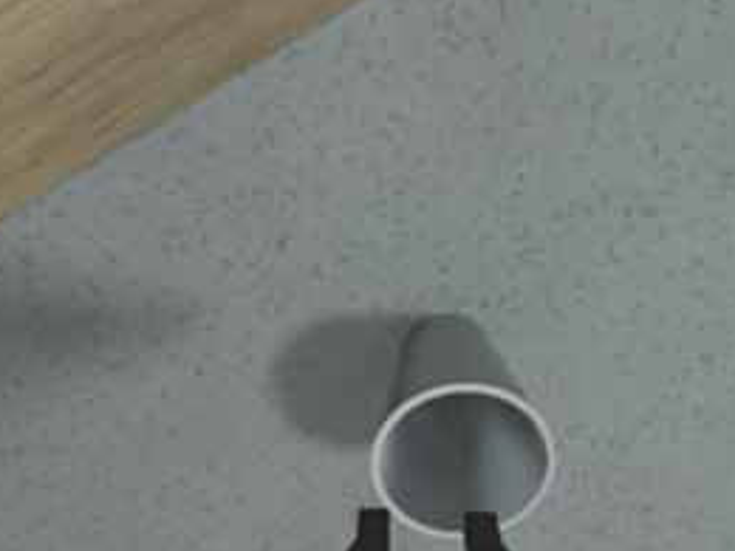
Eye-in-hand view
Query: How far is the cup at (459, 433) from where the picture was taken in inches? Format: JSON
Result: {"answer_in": 13.4}
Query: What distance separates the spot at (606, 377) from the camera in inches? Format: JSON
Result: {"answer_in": 14.3}
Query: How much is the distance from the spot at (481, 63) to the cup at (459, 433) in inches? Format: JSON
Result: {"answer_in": 6.9}
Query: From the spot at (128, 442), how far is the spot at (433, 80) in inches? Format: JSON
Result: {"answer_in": 10.0}
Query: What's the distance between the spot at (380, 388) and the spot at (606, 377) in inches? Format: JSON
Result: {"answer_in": 4.8}
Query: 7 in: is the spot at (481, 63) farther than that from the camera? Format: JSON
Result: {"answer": true}
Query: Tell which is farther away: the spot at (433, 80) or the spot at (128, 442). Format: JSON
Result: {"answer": "spot at (128, 442)"}
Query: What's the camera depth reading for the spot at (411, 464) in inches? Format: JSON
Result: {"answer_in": 12.2}
